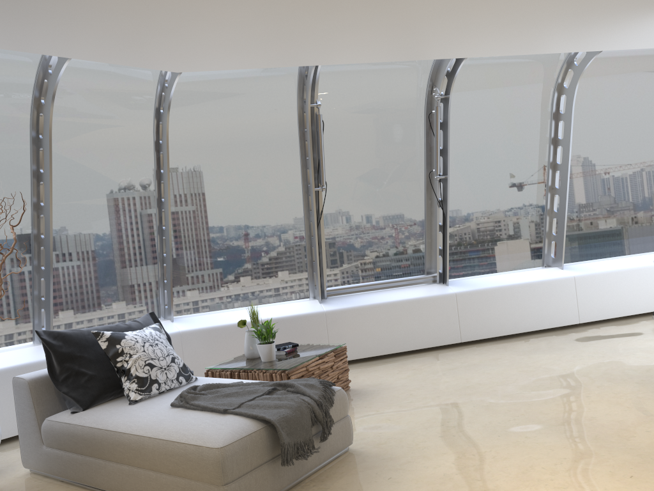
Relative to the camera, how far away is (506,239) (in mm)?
7072

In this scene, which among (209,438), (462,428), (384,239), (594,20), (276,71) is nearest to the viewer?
(209,438)

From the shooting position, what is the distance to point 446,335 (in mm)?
6465

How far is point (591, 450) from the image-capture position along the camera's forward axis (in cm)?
327

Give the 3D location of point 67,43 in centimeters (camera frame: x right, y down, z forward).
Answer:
(-175, -136, 381)

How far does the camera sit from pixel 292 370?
176 inches

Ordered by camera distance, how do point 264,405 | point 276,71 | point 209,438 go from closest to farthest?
point 209,438 < point 264,405 < point 276,71

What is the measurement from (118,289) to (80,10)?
3.21m

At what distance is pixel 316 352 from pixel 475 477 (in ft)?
6.89

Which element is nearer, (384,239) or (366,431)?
(366,431)

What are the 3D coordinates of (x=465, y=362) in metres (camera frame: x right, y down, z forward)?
(1.41, 1.19, 5.76)

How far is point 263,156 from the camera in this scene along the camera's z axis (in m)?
6.13

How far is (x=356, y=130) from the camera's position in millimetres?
6282

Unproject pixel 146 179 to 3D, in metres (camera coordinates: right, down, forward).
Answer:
(-1.86, -0.68, 5.84)

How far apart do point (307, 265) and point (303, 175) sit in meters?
1.05

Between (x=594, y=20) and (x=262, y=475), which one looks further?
(x=594, y=20)

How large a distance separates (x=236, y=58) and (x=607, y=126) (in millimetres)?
4852

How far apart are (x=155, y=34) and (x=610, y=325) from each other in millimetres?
5888

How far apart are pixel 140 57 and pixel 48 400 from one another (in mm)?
2556

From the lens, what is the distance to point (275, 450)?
3.11 metres

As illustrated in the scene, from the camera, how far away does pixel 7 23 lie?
3.42 meters

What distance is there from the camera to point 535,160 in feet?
22.6

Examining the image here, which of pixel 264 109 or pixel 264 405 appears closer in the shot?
pixel 264 405
